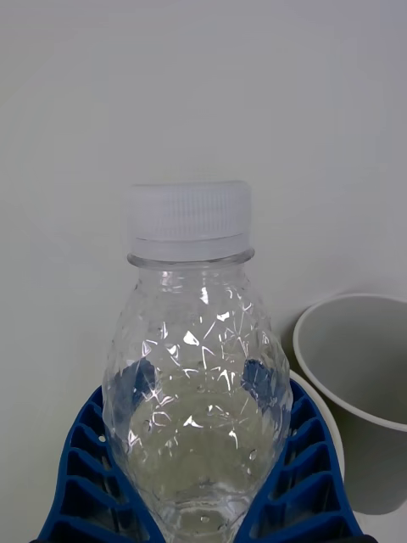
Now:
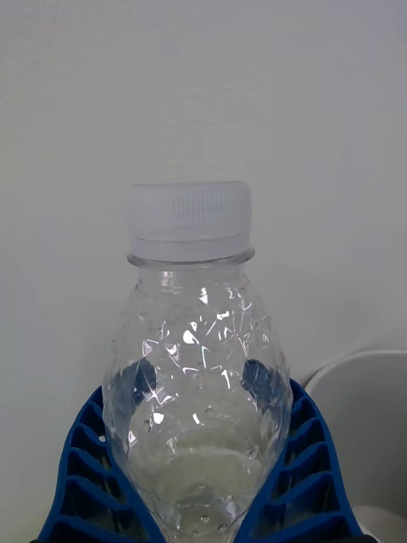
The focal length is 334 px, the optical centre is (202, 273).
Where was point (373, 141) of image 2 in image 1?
[357, 139]
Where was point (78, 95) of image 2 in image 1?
[163, 122]
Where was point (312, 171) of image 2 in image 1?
[310, 163]
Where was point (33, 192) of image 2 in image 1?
[135, 183]
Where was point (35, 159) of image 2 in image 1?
[137, 163]
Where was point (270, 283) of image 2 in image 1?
[278, 242]
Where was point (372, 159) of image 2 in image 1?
[355, 152]
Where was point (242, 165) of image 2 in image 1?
[262, 160]
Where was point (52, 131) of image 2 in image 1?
[148, 145]
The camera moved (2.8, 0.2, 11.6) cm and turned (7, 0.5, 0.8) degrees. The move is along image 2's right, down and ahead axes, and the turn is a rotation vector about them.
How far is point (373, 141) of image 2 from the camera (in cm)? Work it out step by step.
In image 1: (357, 139)
Lens distortion: small
With the camera's turn undone = (357, 139) rotated by (-7, -0.5, -0.8) degrees = (346, 183)
Shift in y = 183 - 141 = 42 px
Pixels from centre = 183 - 273 = -90 px
Depth = (focal length × move down - pixels from centre × move ahead) / shift = (334 × 0.2 - (-90) × 11.6) / 42 = (66.8 - (-1044)) / 42 = 1110.8 / 42 = 26.4 cm
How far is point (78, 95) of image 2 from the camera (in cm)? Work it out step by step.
In image 1: (163, 122)
Lens distortion: small
With the camera's turn undone = (163, 122) rotated by (-7, -0.5, -0.8) degrees = (160, 169)
Shift in x = 160 - 78 = 82 px
Pixels from centre = 160 - 202 = -42 px
Depth = (focal length × move right - pixels from centre × move ahead) / shift = (334 × 2.8 - (-42) × 11.6) / 82 = (935.2 - (-487.2)) / 82 = 1422.4 / 82 = 17.3 cm
